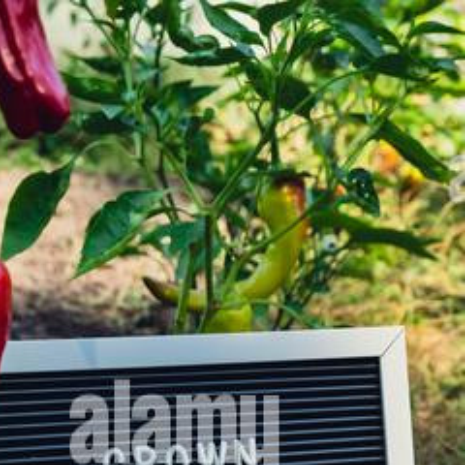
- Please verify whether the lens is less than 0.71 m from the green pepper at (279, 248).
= No
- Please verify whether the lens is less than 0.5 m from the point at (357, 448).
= No
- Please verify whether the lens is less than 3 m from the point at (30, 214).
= Yes
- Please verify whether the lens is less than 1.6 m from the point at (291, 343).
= Yes
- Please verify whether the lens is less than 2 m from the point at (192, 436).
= Yes
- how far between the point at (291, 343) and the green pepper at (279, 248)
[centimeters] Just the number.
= 23.7
